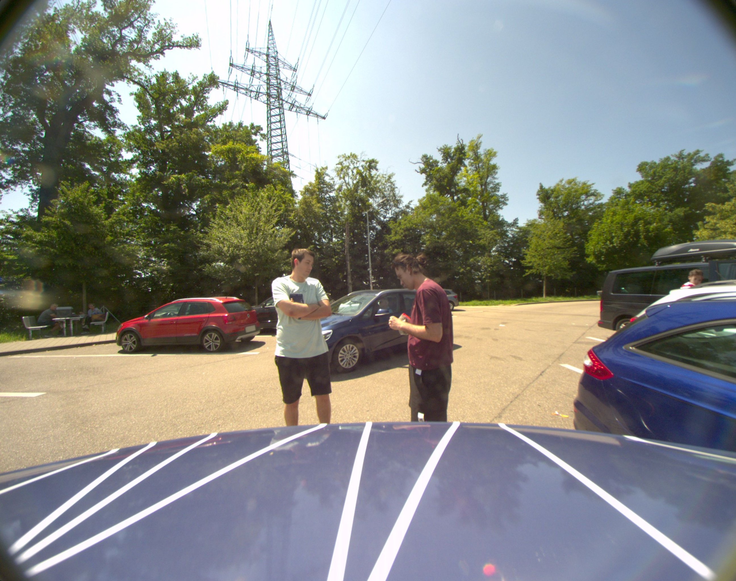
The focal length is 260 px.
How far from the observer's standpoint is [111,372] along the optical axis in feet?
19.3

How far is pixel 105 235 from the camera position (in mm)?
11902

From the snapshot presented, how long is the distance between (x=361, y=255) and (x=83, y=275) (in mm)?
21531

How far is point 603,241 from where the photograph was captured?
25.1m

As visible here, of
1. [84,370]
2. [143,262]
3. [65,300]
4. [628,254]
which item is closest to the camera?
[84,370]

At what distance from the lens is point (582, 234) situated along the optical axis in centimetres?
3936

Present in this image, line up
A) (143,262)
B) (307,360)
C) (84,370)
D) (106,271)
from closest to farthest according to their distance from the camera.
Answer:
1. (307,360)
2. (84,370)
3. (106,271)
4. (143,262)

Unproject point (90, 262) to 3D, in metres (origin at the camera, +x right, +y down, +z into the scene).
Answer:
(-12.95, -1.44, 12.00)

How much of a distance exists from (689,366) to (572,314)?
16.2 metres

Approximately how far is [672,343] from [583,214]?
47042mm

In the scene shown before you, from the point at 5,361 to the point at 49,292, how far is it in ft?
43.7

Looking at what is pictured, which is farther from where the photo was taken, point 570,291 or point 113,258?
point 570,291

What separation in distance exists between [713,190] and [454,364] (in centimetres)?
7320

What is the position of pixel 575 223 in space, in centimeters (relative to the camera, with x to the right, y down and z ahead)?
(2894, -976, 3631)

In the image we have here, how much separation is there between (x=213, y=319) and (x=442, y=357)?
23.0 feet

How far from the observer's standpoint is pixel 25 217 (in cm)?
1821

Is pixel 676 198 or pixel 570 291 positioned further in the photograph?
pixel 676 198

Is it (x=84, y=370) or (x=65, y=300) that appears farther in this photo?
(x=65, y=300)

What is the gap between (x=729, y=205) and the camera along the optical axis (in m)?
13.7

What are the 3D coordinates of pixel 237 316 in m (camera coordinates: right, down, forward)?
(-3.67, 0.65, 7.19)

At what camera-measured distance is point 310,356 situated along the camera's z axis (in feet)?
7.46

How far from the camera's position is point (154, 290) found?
19502 mm

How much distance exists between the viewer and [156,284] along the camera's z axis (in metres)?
18.9
